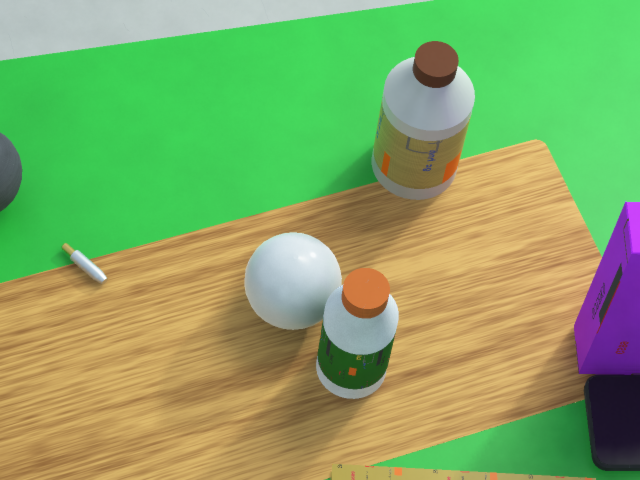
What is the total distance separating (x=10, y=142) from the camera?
125.6cm

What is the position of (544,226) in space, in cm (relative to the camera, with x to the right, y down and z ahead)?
(16.3, -1.0, 130.9)

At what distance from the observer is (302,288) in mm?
1200

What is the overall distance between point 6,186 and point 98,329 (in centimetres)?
11.7

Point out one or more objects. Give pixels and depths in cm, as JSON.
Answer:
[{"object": "ball", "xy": [291, 280], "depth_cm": 119.9}]

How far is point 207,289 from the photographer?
1263mm

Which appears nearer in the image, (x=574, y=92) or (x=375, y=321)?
(x=375, y=321)

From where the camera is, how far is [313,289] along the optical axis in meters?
1.20

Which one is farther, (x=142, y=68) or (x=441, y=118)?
(x=142, y=68)

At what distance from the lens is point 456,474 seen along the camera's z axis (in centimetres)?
119.0

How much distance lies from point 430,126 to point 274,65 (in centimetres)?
18.0

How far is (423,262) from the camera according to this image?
128.6cm

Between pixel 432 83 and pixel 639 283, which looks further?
pixel 432 83

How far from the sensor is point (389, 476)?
46.67 inches

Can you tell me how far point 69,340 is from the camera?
1235 millimetres

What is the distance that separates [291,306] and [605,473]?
0.24 meters

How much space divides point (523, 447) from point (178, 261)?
10.80 inches

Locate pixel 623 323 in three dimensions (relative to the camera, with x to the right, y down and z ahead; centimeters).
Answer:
(20.0, 5.5, 118.5)
